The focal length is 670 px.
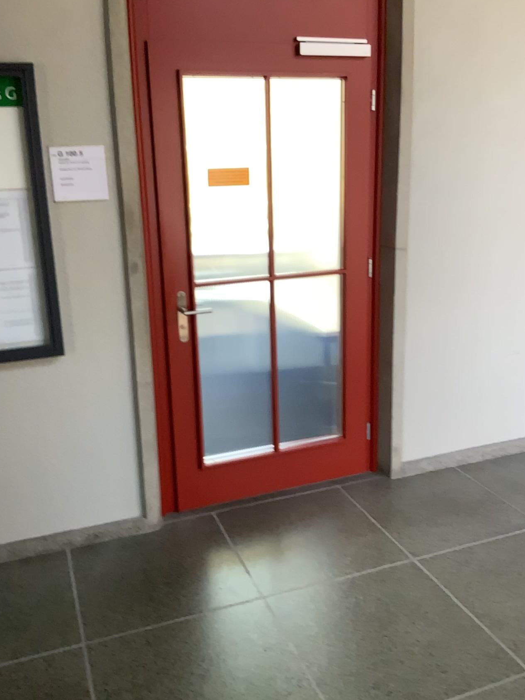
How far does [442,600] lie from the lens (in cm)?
255

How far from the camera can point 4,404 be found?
2.75m

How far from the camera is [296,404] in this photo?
333 centimetres

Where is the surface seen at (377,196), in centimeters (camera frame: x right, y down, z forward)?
(56, -74, 320)

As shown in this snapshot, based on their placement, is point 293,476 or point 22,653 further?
point 293,476

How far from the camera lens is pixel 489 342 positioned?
3.58 m

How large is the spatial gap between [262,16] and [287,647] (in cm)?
250

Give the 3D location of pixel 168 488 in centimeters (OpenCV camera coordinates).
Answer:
(-44, 66, 317)

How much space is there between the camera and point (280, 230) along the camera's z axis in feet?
9.92

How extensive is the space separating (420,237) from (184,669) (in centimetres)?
217

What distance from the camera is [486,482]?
134 inches

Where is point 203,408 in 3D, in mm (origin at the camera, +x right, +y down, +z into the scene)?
(-279, 272, 3144)

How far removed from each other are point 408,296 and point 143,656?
2.01 metres

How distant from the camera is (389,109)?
306 cm

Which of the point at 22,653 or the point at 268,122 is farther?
the point at 268,122

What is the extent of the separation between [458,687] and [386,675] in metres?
0.22

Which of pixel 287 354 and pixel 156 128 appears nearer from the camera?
pixel 156 128

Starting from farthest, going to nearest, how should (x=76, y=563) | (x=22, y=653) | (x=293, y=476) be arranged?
(x=293, y=476)
(x=76, y=563)
(x=22, y=653)

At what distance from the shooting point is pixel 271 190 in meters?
2.95

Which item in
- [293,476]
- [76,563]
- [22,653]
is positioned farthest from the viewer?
[293,476]

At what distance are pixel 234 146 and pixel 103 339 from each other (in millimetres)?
1009

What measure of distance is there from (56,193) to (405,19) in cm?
172

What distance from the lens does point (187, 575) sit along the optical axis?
2728mm
